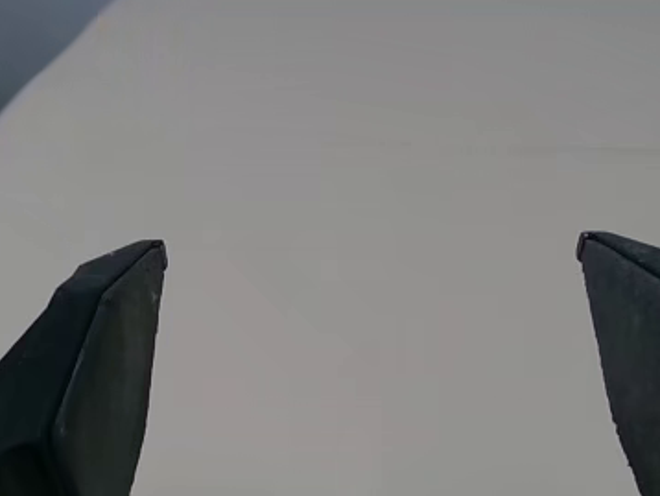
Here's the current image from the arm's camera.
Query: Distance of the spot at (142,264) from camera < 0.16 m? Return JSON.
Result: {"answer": true}
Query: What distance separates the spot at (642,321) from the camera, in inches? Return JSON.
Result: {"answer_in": 4.0}
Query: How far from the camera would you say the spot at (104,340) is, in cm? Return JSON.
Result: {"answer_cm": 9.4}
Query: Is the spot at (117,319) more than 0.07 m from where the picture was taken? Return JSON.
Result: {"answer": true}
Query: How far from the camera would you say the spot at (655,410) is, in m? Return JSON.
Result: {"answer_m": 0.097}
